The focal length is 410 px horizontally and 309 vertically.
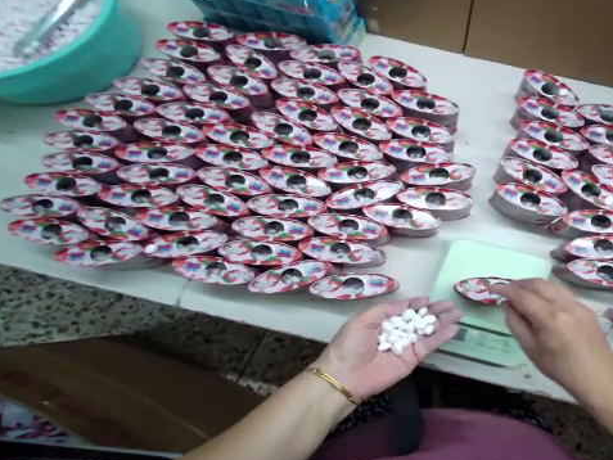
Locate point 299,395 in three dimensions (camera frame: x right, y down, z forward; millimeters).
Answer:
(1, 164, 327)

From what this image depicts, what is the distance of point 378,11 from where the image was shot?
0.558 meters

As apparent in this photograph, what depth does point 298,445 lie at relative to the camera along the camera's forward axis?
306mm

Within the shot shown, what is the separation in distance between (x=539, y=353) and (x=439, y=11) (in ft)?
1.875

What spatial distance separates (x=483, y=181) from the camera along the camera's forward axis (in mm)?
510

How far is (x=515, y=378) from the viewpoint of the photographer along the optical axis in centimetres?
42.6

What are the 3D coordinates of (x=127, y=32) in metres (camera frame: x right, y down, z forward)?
(-0.226, -0.363, 0.665)

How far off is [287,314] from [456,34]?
1.825ft

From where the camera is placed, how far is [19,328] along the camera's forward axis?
5.180 feet

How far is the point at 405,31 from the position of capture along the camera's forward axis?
0.573m

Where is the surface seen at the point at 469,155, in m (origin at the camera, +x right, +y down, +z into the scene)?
(0.230, -0.142, 0.534)

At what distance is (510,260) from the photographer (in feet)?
1.436

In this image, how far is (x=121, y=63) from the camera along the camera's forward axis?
69.5 cm

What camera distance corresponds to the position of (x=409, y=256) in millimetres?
514
